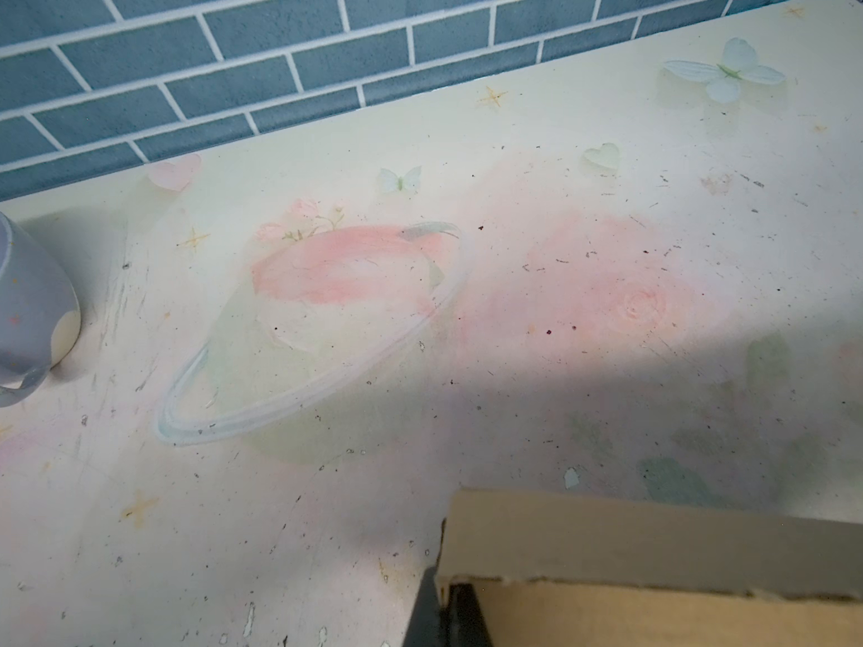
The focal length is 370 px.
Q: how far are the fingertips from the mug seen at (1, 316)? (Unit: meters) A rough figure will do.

~0.33 m

